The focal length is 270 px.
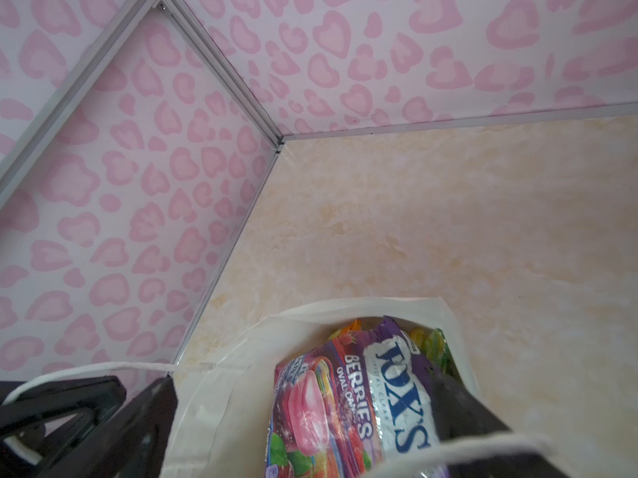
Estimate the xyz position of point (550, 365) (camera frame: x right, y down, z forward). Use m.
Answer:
(0.252, 0.130, 0.312)

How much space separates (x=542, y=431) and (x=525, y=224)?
0.744 feet

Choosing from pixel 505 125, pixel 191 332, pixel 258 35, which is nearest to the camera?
pixel 505 125

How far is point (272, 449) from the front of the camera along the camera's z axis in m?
0.202

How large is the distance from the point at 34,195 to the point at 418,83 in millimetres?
692

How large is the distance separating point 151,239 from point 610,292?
747 mm

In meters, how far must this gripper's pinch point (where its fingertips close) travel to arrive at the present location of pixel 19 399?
0.152

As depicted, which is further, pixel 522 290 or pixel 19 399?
pixel 522 290

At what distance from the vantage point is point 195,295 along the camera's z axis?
68.7 cm

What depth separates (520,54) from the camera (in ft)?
1.321

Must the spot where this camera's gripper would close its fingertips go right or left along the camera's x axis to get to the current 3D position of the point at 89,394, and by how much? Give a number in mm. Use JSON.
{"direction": "left", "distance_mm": 118}

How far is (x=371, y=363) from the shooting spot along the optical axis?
19.7cm

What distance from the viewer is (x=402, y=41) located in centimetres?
44.5

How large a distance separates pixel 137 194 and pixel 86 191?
8.7 centimetres

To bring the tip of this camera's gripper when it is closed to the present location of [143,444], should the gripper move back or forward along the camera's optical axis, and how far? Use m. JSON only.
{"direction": "back", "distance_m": 0.019}

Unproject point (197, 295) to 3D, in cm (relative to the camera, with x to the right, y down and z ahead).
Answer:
(-32.7, 14.1, 69.0)

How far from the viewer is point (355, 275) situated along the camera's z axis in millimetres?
467

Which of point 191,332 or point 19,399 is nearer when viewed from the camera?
point 19,399

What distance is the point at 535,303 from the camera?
0.342m

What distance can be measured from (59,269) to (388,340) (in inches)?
23.21

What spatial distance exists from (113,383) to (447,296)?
1.259ft

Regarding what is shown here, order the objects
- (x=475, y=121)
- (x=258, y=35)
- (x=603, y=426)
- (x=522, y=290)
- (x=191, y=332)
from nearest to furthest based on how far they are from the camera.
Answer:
(x=603, y=426) → (x=522, y=290) → (x=475, y=121) → (x=258, y=35) → (x=191, y=332)

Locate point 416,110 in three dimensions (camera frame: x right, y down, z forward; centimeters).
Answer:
(19.1, -23.7, 54.6)

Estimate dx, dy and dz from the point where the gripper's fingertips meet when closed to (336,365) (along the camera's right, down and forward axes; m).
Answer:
(0.019, 0.040, 0.112)

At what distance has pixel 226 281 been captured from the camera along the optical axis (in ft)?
2.023

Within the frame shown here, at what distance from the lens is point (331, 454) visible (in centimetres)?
18.1

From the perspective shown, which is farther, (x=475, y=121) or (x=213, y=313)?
(x=213, y=313)
